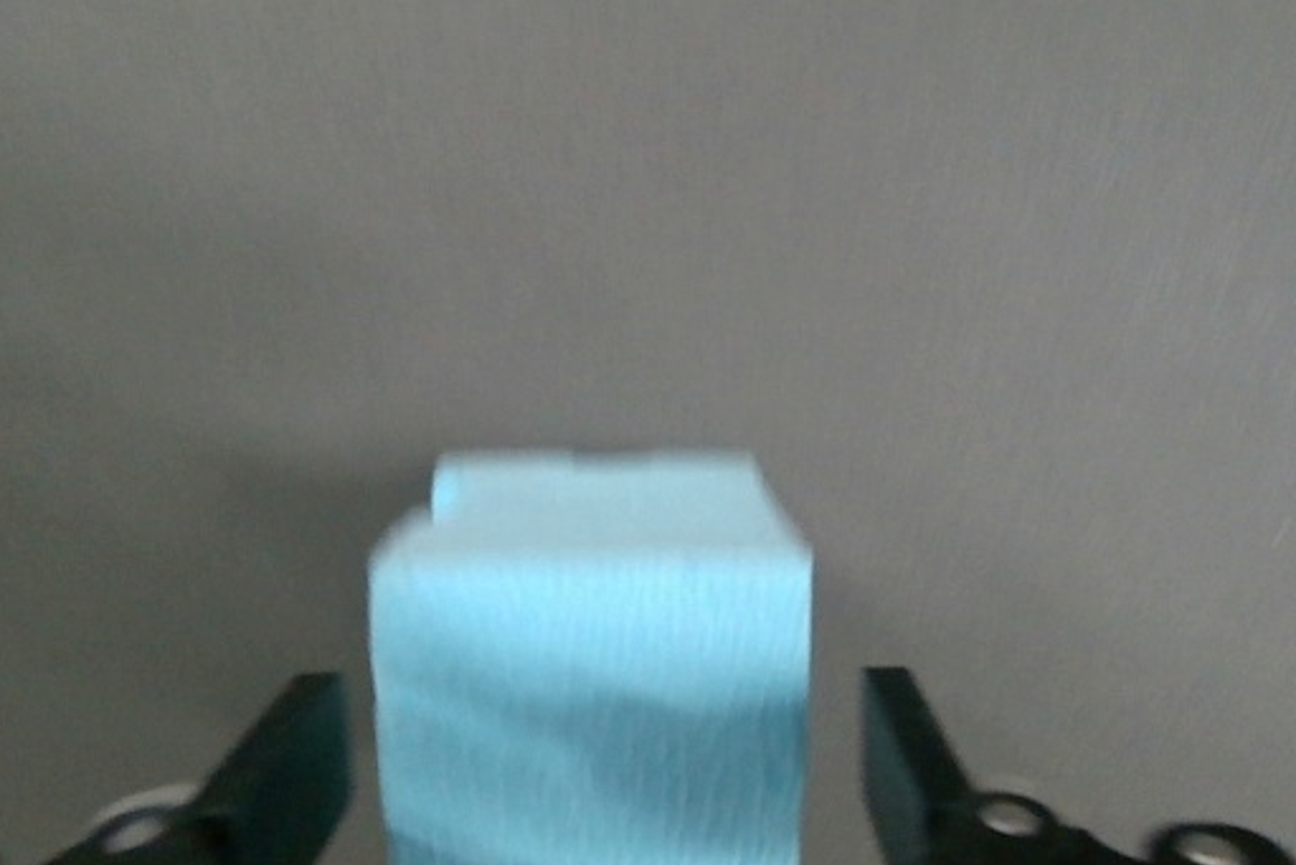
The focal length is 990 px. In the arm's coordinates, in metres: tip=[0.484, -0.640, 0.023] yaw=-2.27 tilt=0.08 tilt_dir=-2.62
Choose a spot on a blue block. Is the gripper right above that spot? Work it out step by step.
Blue block: at (594, 731)
Going straight down, the gripper lands at: (608, 742)
Error right in the picture ≈ -0.002 m
Error up in the picture ≈ 0.014 m
Picture right, in the arm's axes = (cos(yaw), sin(yaw)) = (cos(-2.27), sin(-2.27)) = (-0.644, -0.765)
Picture up, in the arm's axes = (-sin(yaw), cos(yaw)) = (0.765, -0.644)
Move = error right * picture right + error up * picture up = -0.002 * (-0.644, -0.765) + 0.014 * (0.765, -0.644) = (0.012, -0.007) m
New position = tip + move = (0.484, -0.640) + (0.012, -0.007) = (0.496, -0.647) m
Distance to move = sqrt(0.012^2 + (-0.007)^2) = 0.014 m
Lined up (within 0.02 m)? 0.014 < 0.02, so yes
